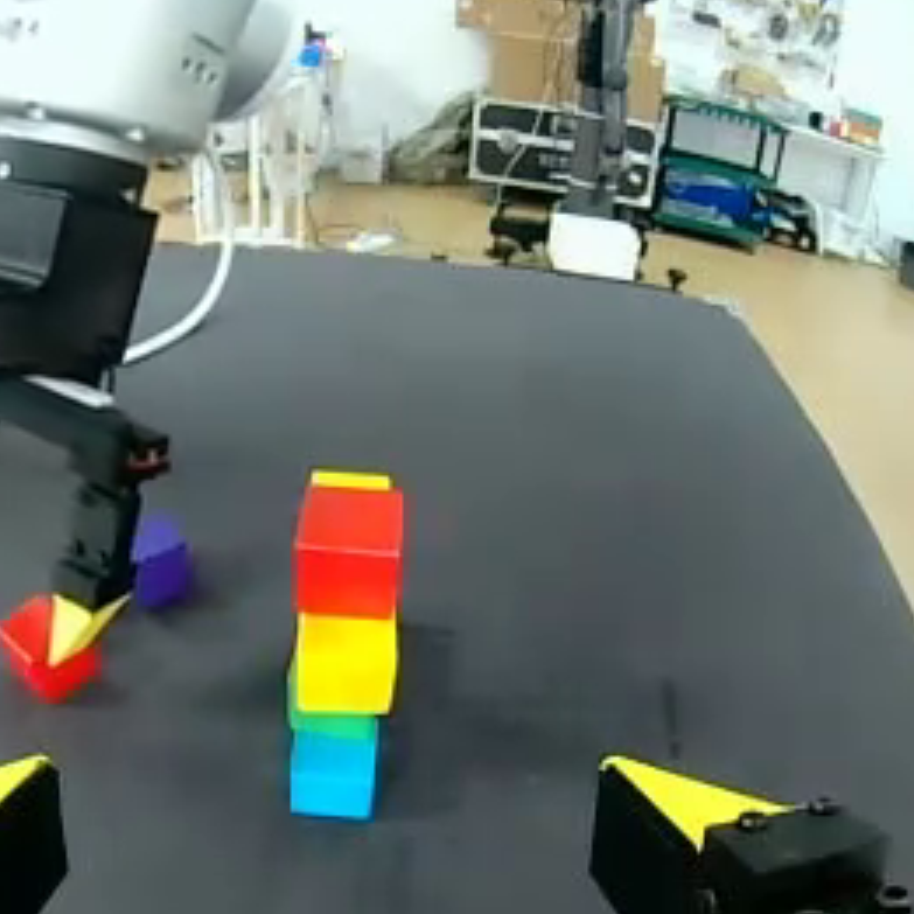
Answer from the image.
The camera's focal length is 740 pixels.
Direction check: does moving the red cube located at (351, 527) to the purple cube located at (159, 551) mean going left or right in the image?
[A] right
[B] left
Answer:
B
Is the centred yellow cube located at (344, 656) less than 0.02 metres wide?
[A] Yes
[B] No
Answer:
B
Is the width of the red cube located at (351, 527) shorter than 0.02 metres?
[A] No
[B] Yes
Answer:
A
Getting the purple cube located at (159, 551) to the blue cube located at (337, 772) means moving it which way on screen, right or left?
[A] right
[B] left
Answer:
A
